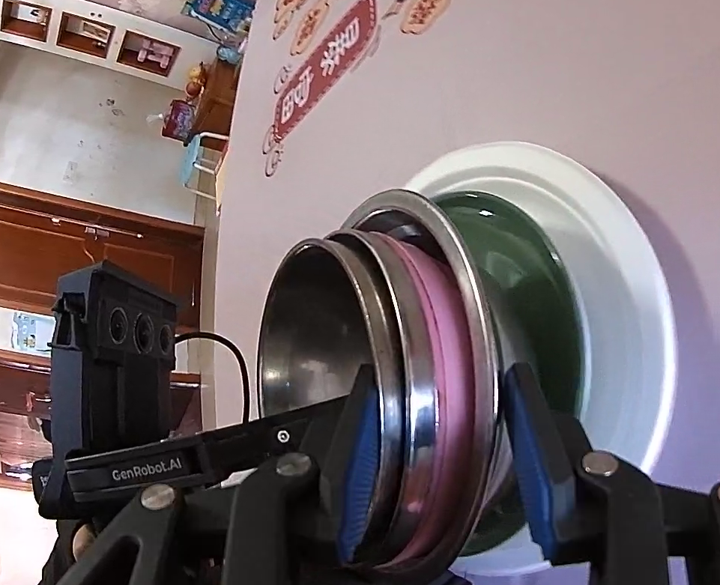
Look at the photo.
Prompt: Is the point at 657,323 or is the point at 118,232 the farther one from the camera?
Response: point at 118,232

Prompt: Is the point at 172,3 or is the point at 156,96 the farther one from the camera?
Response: point at 156,96

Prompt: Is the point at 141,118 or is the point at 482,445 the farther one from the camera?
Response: point at 141,118

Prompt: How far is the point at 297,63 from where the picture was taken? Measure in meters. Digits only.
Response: 0.5

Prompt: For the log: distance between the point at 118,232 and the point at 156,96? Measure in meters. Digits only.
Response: 1.1

